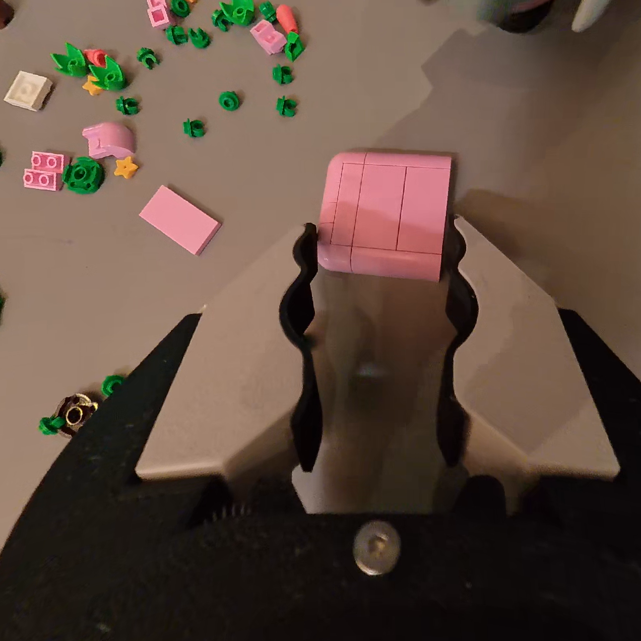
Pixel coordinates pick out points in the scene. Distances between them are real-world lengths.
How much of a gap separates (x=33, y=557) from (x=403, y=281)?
0.381 ft

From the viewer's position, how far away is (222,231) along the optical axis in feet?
0.556

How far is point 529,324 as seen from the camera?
0.085 metres

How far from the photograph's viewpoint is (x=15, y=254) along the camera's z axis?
0.641 ft

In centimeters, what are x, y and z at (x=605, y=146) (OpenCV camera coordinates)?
(10.6, -6.5, 12.9)

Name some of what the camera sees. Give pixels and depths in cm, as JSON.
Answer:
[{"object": "pink flat tile", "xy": [180, 218], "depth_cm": 17.2}, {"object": "white tile", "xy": [27, 90], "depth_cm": 20.0}]

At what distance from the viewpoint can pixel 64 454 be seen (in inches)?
2.94

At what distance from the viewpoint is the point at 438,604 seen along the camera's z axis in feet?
0.158

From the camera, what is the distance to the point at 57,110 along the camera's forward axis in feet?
0.654

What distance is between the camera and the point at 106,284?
0.181m

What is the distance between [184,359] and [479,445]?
59 mm

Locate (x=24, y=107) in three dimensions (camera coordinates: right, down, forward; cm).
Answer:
(-13.4, -10.1, 20.1)

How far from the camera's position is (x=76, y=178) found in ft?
0.614

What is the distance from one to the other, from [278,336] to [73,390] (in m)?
0.125
